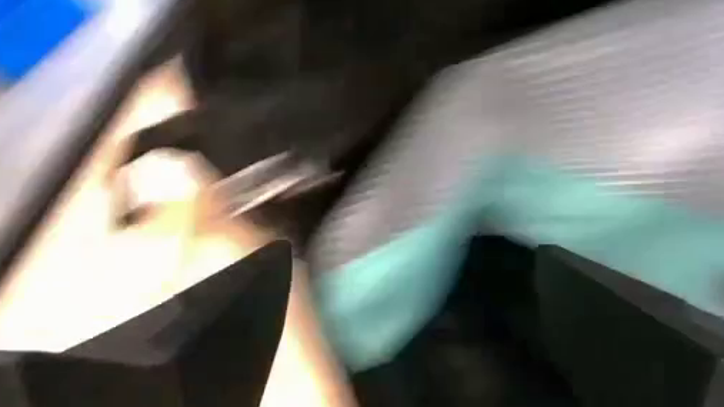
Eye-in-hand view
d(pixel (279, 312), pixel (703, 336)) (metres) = 0.073
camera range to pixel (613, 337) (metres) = 0.076
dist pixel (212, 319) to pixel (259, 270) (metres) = 0.019
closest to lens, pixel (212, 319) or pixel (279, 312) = pixel (212, 319)
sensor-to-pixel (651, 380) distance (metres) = 0.068
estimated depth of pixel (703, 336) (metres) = 0.063
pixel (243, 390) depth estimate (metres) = 0.080
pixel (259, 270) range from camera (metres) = 0.087
